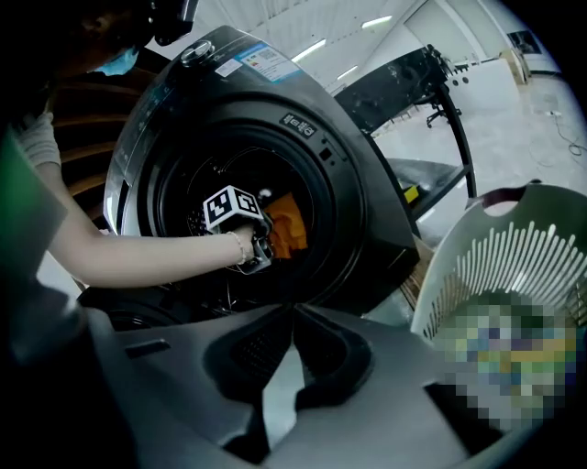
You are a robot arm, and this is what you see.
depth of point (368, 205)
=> 24.8 cm.
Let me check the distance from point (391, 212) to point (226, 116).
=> 36.8 cm.
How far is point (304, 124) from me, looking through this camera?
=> 18.8 cm.
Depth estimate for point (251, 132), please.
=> 18.9 cm.
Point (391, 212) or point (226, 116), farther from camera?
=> Point (391, 212).
